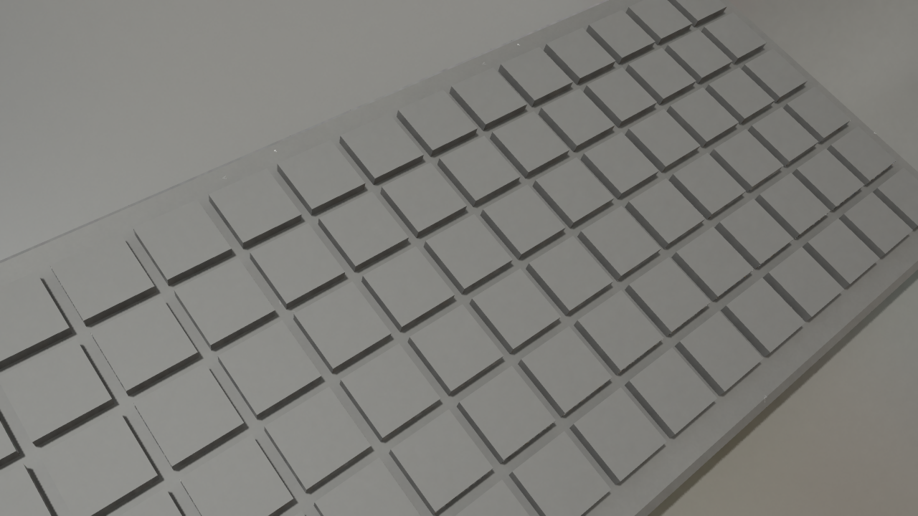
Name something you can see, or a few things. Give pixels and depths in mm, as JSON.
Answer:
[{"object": "keyboard", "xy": [463, 289], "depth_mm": 190}]

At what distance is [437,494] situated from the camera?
16.3 cm

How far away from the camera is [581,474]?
0.172 m

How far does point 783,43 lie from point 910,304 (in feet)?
0.363

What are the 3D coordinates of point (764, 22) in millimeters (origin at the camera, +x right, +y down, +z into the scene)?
(117, -90, 297)

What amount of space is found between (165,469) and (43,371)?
0.106 ft

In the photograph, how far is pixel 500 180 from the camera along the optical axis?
209 millimetres

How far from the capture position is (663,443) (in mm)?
179

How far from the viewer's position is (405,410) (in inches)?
6.71

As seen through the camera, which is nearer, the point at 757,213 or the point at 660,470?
the point at 660,470

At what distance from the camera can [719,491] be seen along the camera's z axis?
19.5cm

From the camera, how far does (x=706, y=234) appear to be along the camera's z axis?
0.214m

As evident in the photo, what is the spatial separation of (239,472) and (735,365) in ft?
0.396

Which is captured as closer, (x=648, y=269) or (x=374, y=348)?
(x=374, y=348)

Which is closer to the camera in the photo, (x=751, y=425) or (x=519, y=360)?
(x=519, y=360)

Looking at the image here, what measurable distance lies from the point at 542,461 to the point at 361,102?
121 mm

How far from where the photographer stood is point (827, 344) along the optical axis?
0.208 m

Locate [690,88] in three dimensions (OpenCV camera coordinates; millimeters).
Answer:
(74, -54, 248)
